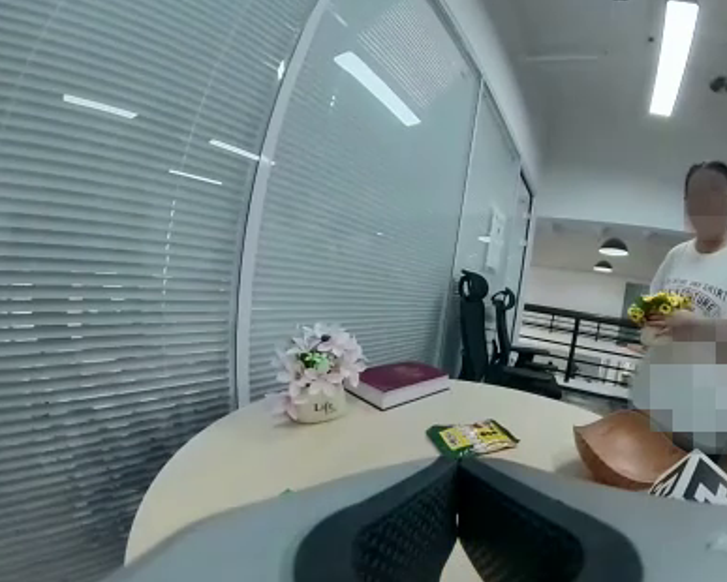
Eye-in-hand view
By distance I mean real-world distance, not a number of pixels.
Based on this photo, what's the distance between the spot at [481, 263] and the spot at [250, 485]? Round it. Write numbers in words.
One hundred eighty-four centimetres

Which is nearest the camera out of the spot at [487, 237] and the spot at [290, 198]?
The spot at [290, 198]

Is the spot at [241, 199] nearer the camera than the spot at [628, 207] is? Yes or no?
Yes

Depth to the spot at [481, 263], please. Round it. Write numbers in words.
One hundred eighty-five centimetres

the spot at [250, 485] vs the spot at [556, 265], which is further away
The spot at [556, 265]

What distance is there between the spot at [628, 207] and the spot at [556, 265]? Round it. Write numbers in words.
One hundred sixty-six centimetres

